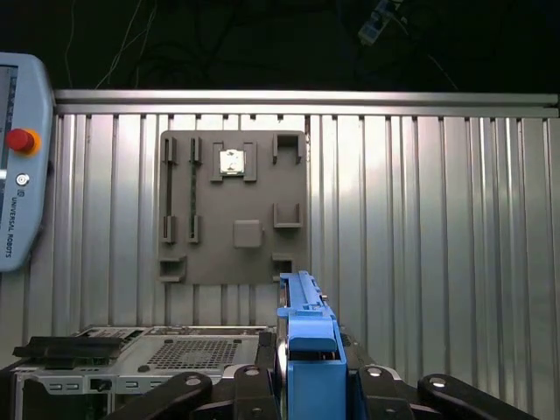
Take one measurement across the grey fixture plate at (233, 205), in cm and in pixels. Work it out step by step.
True size ~ 21.6 cm
Opposite edges: (233, 130), (233, 283)
Size in the image = 283 - 130 = 153 px
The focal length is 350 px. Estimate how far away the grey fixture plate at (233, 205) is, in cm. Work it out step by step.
Distance = focal length * true size / size in the image = 350 * 21.6 / 153 = 49.4 cm
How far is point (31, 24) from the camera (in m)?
1.357
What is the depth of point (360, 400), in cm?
10.5
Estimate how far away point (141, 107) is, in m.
0.501
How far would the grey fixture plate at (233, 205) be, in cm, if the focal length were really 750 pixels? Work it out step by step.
Distance = focal length * true size / size in the image = 750 * 21.6 / 153 = 105.9 cm
